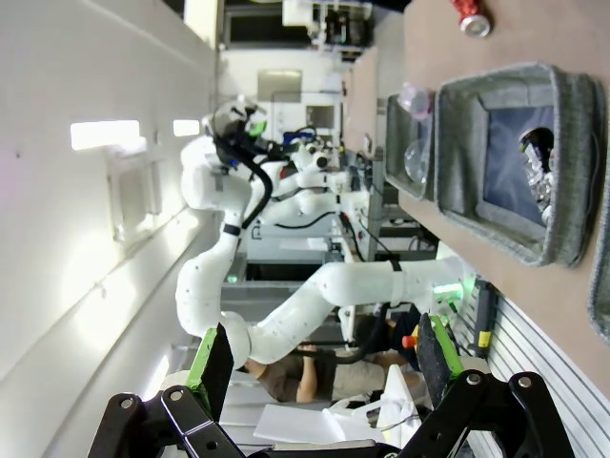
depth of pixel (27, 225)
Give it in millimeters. 1516 mm
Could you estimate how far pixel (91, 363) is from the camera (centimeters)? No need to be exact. 204 cm
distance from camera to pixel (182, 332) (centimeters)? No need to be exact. 395 cm
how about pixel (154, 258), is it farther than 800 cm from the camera no
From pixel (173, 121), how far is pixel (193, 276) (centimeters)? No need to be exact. 356 cm
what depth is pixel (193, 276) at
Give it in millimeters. 696 mm
